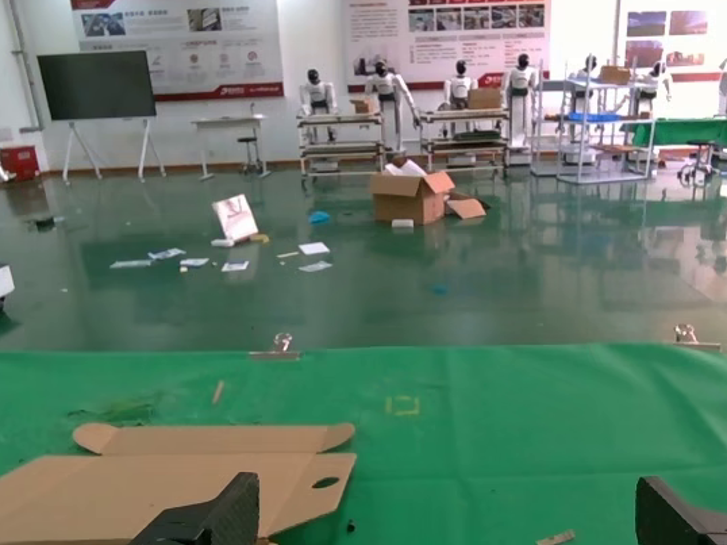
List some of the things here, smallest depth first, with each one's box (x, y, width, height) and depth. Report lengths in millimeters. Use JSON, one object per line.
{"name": "black television screen", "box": [38, 51, 119, 69], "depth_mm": 6460}
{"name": "red box", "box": [0, 146, 39, 35], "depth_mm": 6479}
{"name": "metal rack", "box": [297, 114, 88, 69], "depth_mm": 6704}
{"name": "metal rack", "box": [419, 108, 89, 64], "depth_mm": 6774}
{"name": "metal rack", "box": [531, 69, 124, 116], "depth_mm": 6784}
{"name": "white humanoid robot", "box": [501, 53, 37, 100], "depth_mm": 6796}
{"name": "white humanoid robot", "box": [443, 60, 35, 75], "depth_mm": 6854}
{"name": "white humanoid robot", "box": [300, 69, 38, 74], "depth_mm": 6894}
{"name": "white humanoid robot", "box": [365, 61, 55, 92], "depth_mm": 6922}
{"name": "white desk", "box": [192, 114, 77, 67], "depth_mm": 6978}

